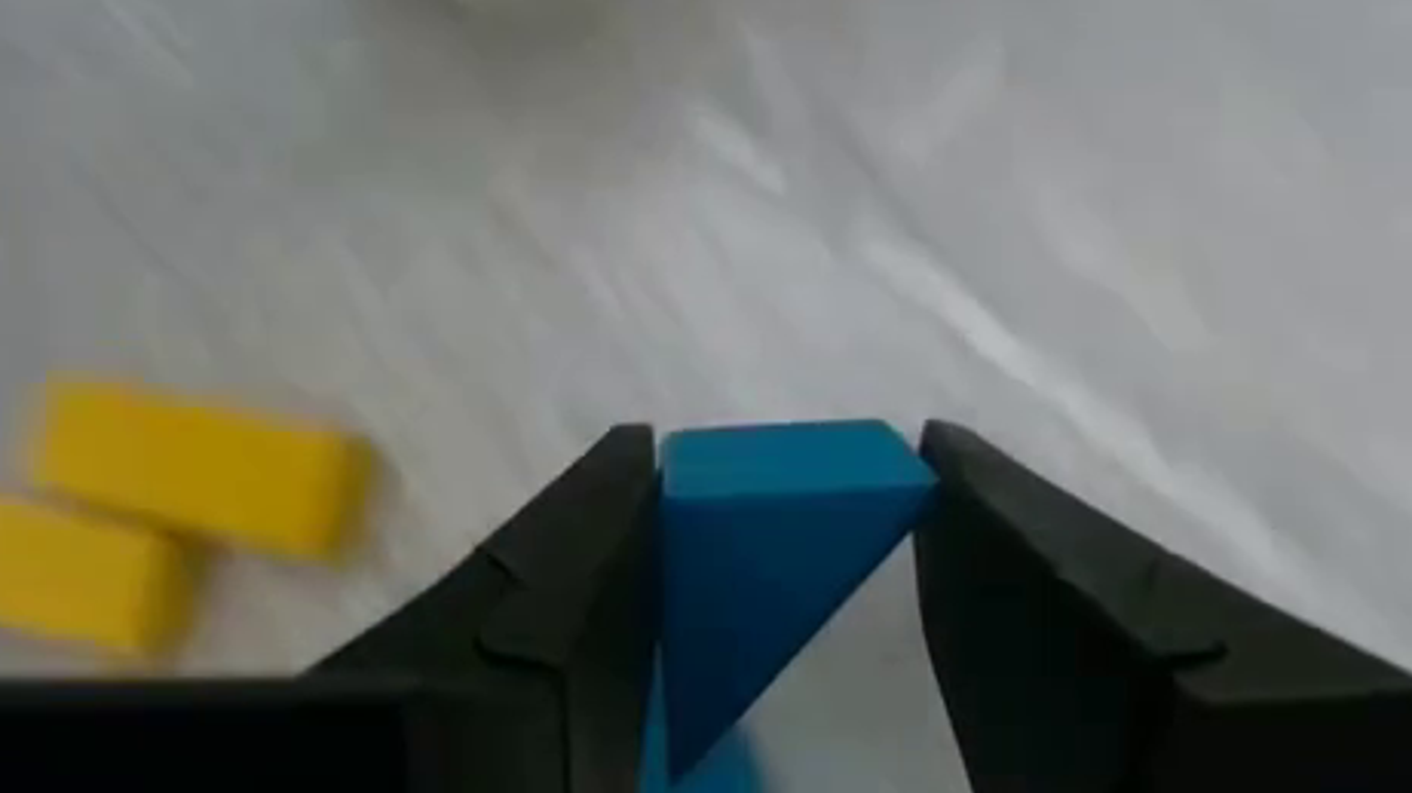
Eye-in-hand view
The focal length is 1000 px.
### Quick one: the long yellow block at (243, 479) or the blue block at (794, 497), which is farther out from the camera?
long yellow block

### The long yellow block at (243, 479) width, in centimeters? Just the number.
2.5

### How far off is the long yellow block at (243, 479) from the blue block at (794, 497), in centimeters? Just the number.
15.2

